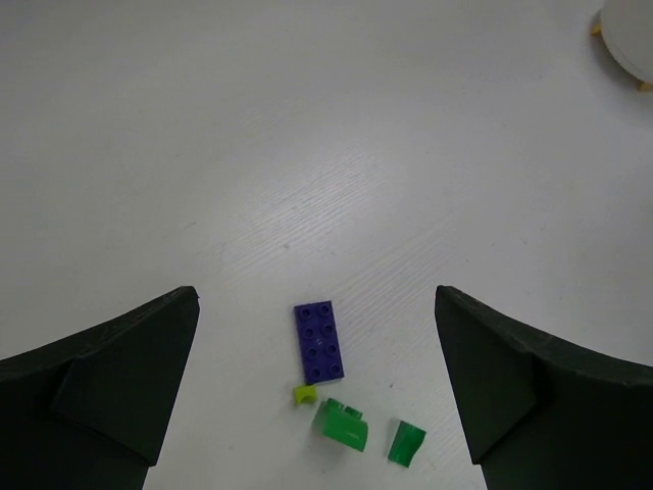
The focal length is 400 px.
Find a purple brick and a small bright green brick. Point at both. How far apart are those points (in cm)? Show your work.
Purple brick: at (316, 322), depth ≈ 32.7 cm
Small bright green brick: at (304, 393), depth ≈ 30.7 cm
Difference in the image plane ≈ 5.2 cm
Depth difference = 32.7 − 30.7 = 2.0 cm
Distance = √(difference in the image plane² + depth difference²) = √(5.2² + 2.0²) = 5.6 cm
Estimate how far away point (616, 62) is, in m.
0.486
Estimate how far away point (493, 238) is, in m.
0.390
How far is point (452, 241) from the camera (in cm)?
38.0
